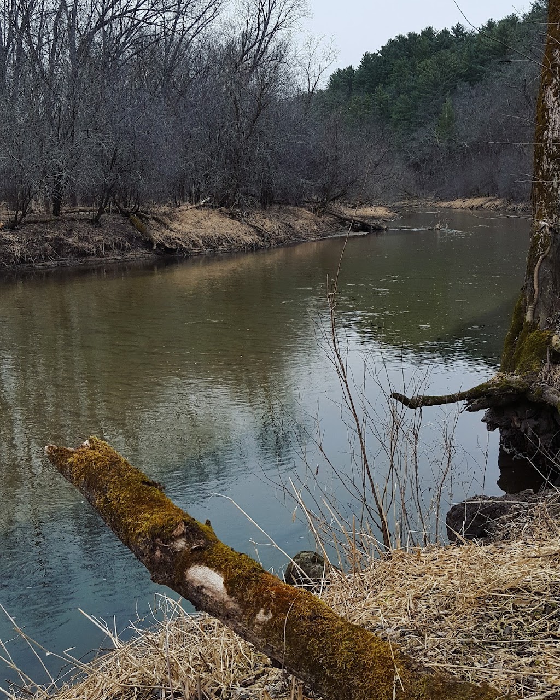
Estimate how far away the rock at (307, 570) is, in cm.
435.2
